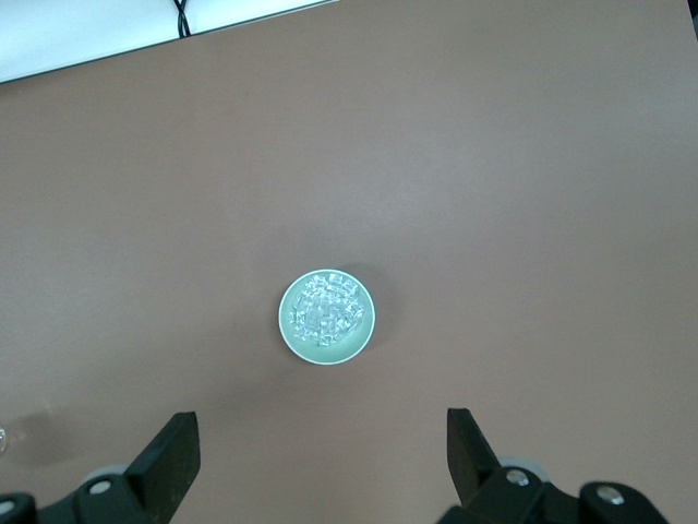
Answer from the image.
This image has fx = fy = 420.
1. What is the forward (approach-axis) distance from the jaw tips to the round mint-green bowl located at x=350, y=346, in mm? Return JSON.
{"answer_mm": 428}
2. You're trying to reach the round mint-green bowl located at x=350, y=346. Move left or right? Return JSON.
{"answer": "right"}
